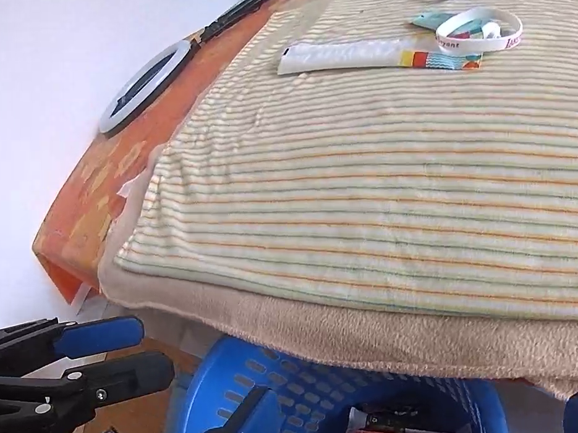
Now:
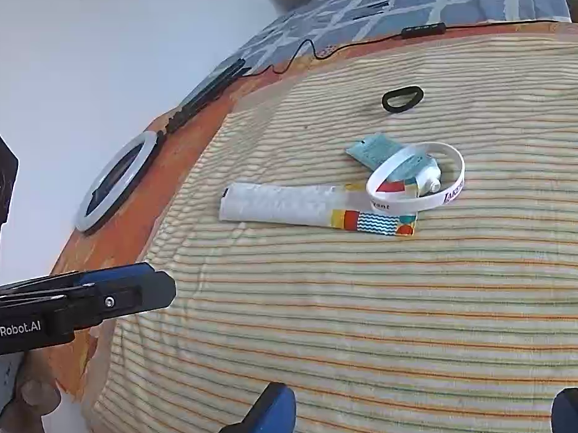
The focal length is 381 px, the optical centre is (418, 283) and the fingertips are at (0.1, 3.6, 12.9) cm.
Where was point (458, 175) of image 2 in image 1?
[516, 31]
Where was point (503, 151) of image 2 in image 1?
[551, 24]
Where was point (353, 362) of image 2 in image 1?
[431, 149]
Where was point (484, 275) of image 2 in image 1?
[547, 92]
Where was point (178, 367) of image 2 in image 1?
[228, 189]
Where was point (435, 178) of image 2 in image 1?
[497, 32]
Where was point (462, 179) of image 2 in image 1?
[521, 33]
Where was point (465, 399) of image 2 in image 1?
[545, 171]
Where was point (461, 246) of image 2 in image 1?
[523, 75]
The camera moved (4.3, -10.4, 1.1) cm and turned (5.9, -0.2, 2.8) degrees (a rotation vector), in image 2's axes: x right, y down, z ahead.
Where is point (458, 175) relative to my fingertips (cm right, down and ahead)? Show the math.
In image 1: (516, 31)
Lens distortion: too large to triangulate
Depth ~ 26.9 cm
Right of the camera ~ 2.9 cm
Down from the camera ~ -7.9 cm
From the fingertips = (right, down, depth) - fingertips = (2.9, -7.9, 26.9) - (0.1, 3.6, 12.9) = (2.8, -11.5, 14.0) cm
Would the fingertips close on that exact spot? no
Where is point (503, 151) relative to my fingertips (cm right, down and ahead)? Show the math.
In image 1: (551, 24)
Lens distortion: too large to triangulate
Depth ~ 27.2 cm
Right of the camera ~ 6.4 cm
Down from the camera ~ -10.1 cm
From the fingertips = (right, down, depth) - fingertips = (6.4, -10.1, 27.2) - (0.1, 3.6, 12.9) = (6.3, -13.7, 14.3) cm
Would the fingertips close on that exact spot? no
